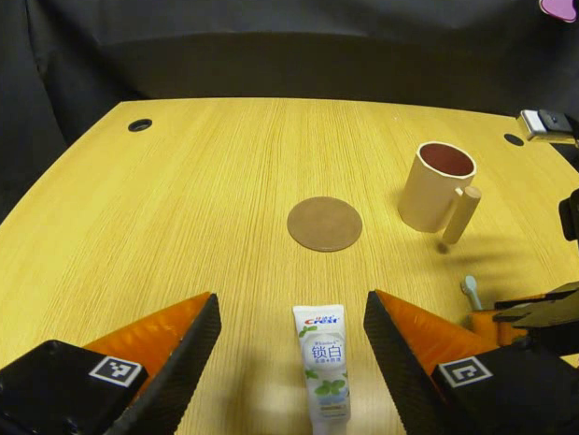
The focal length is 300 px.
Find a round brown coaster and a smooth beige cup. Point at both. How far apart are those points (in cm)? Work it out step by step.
Round brown coaster: pixel (324, 223), depth ≈ 35.1 cm
Smooth beige cup: pixel (440, 197), depth ≈ 30.6 cm
Gap across the image ≈ 13.1 cm
Depth gap = 35.1 − 30.6 = 4.5 cm
Distance = √(gap across the image² + depth gap²) = √(13.1² + 4.5²) = 13.9 cm
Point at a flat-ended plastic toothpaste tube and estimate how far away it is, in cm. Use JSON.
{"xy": [320, 321], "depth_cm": 24.3}
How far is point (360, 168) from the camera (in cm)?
44.4
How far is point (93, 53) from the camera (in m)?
0.53
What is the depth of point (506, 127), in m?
0.60
